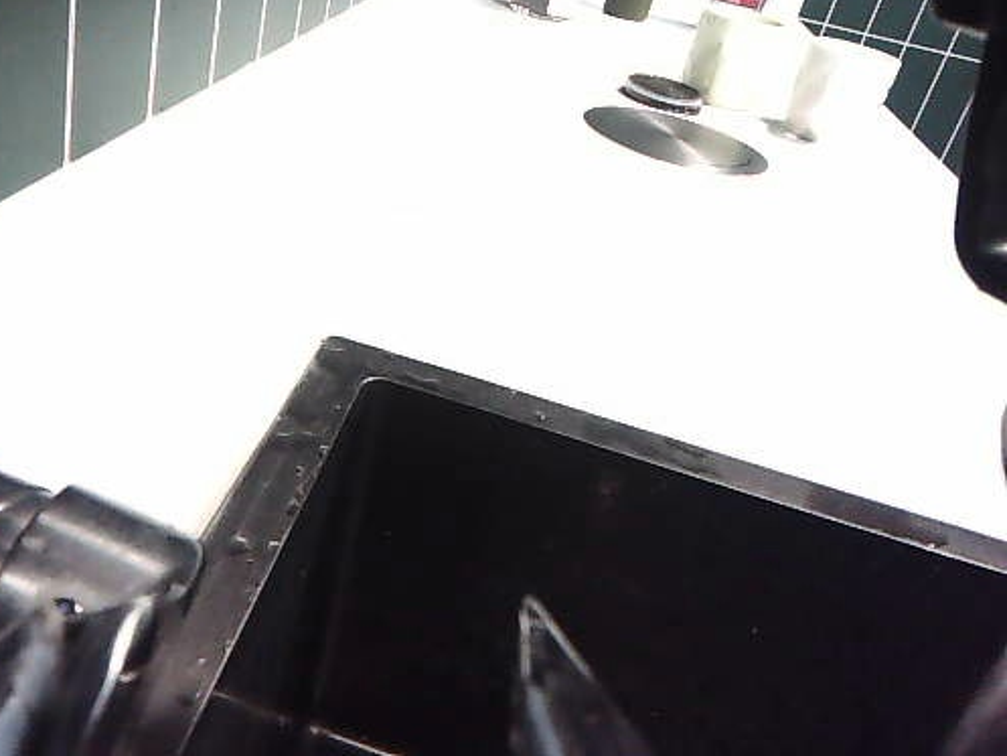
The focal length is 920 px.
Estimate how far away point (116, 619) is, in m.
0.15
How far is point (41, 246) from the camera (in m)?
0.37
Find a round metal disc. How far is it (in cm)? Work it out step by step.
Pixel: (671, 138)
Edges: (583, 117), (766, 162)
Size in pixels = √((766 − 583)² + (162 − 117)²) = 188 px
Actual size ≈ 16.5 cm
Distance = focal length × actual size / size in pixels = 920 × 16.5 / 188 = 80.7 cm
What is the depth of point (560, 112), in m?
0.85
